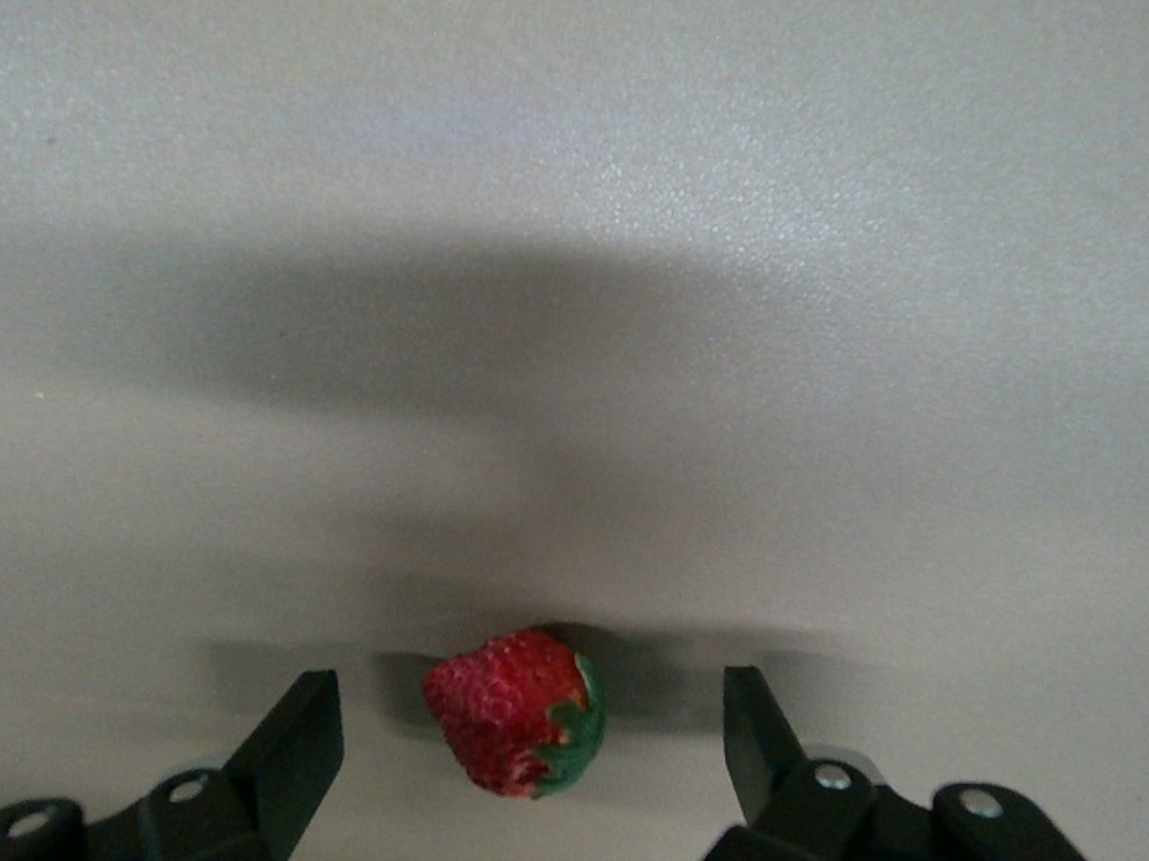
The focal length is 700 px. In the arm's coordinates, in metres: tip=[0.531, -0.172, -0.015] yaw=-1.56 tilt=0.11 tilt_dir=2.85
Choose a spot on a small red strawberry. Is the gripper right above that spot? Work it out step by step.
Small red strawberry: at (516, 704)
Going straight down, the gripper lands at: (533, 685)
Gap right in the image ≈ -0.001 m
Gap up in the image ≈ 0.010 m, after correcting for the viewing angle (in raw pixels, the point is below the landing spot)
Image right, in the arm's axes = (cos(yaw), sin(yaw)) = (cos(-1.56), sin(-1.56)) = (0.011, -1.000)
Image up, in the arm's axes = (-sin(yaw), cos(yaw)) = (1.000, 0.011)
Move = gap right × image right + gap up × image up = -0.001 × (0.011, -1.000) + 0.010 × (1.000, 0.011) = (0.010, 0.001) m
New position = tip + move = (0.531, -0.172) + (0.010, 0.001) = (0.541, -0.171) m
Length of the move = √(0.010² + 0.001²) = 0.010 m
Lined up (within 0.02 m)? 0.010 < 0.02, so yes
